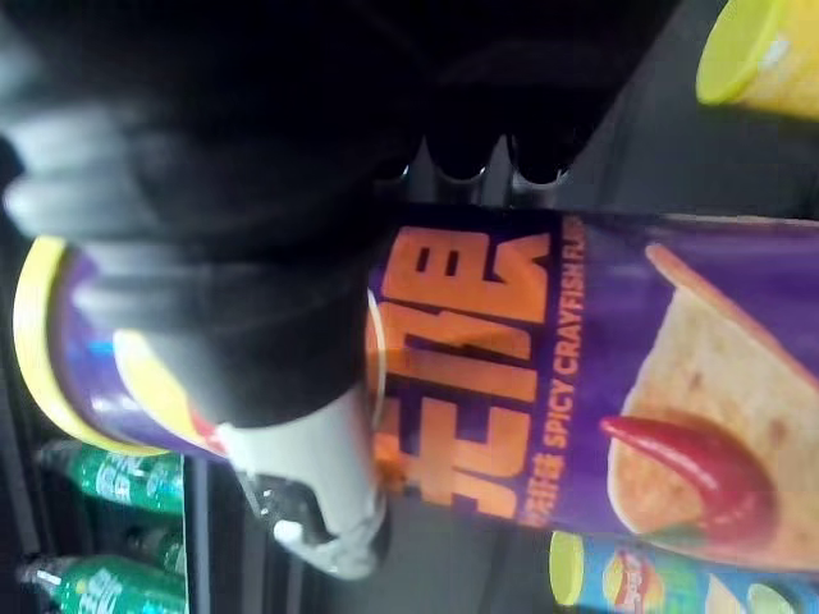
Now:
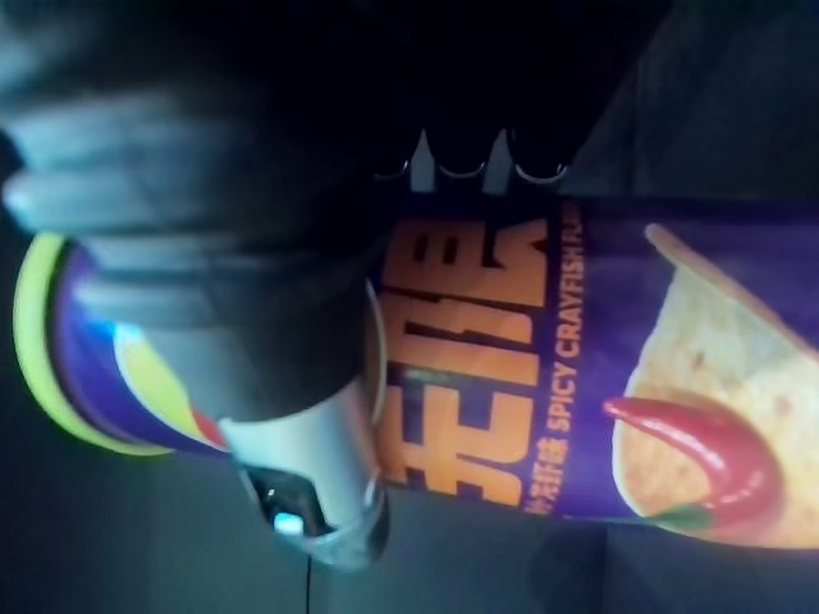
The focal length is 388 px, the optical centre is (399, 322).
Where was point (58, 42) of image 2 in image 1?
on the gripper
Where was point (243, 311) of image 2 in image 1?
on the gripper
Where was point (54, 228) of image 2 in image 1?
on the gripper
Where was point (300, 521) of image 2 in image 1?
on the gripper
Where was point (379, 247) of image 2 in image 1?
on the gripper
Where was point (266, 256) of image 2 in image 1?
on the gripper
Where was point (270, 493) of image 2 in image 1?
on the gripper
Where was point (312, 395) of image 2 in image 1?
on the gripper
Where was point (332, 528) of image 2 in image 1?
on the gripper
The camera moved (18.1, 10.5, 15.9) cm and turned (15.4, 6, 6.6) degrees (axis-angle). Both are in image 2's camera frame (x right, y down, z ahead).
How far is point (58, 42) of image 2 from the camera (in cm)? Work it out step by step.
In image 1: it moves with the camera, so can't triangulate
Estimated depth ≈ 3.6 cm
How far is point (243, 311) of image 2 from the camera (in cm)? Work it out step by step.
In image 1: it moves with the camera, so can't triangulate
Estimated depth ≈ 5.2 cm
